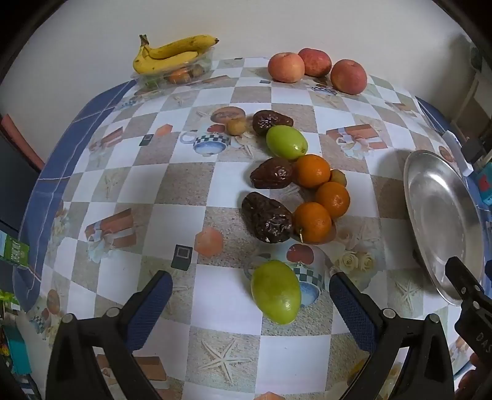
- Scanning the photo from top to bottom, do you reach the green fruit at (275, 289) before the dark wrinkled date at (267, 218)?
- No
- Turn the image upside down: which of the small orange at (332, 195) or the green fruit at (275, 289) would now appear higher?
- The green fruit
